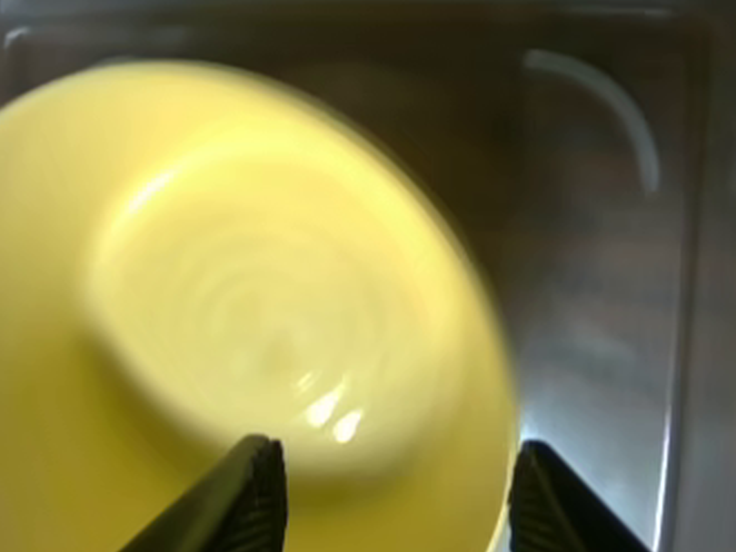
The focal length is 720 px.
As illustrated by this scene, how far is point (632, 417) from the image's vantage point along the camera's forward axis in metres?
0.161

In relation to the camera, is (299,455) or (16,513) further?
(299,455)

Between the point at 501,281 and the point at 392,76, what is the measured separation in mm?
51

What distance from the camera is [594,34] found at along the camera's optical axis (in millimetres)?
143

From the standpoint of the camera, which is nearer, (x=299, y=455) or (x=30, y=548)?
(x=30, y=548)

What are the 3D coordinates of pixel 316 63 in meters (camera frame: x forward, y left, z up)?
(0.158, 0.011, 0.047)

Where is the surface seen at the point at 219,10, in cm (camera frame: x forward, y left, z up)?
(16.0, 3.4, 6.0)

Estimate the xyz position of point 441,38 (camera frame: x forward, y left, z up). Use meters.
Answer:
(0.150, -0.016, 0.050)

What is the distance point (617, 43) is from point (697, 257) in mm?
48

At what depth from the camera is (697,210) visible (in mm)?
147

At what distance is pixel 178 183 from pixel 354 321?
45mm

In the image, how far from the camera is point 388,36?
0.502 feet

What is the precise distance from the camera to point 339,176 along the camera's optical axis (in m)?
0.142

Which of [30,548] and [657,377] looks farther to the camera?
[657,377]

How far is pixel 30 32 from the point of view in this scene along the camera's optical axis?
17.3 cm

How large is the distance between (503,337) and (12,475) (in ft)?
0.340

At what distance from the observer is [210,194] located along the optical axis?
0.473 ft

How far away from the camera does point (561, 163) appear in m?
0.151

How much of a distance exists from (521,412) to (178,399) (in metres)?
0.077

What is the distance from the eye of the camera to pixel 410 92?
0.508 ft

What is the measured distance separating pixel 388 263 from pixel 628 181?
53 mm
